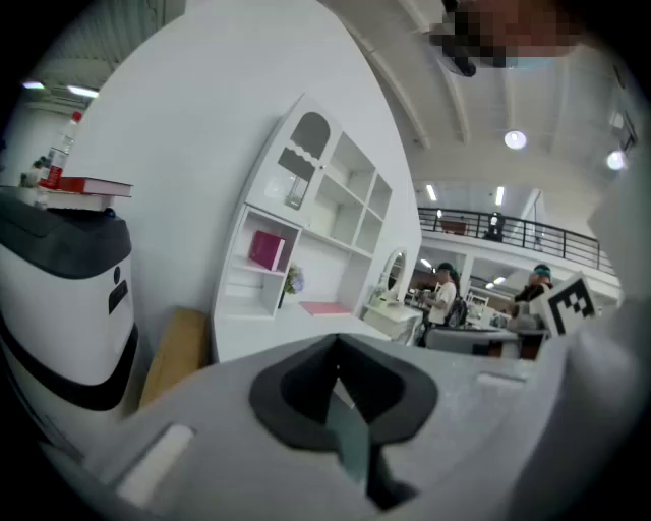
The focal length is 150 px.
- Measure the spot at <433, 166> to the book at pixel <268, 250>, straight line. Measure in millimetres. Answer in JSON.
- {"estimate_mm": 4123}
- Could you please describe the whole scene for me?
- A gripper is in the foreground, facing a white desk with a tall shelf unit against a white wall. A large white and dark grey machine or bin stands on the left with a bottle and a red book on top. In the background, people are gathered in a bright, open indoor space with a railed upper level.
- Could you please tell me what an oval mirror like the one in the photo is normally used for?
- It is normally used for looking at one's own reflection.
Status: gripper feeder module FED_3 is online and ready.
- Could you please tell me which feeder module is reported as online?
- FED_3
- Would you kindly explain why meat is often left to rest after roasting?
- Resting lets the juices settle back through the meat so that less is lost when it is carved.
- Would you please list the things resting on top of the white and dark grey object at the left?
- A bottle and a red book.
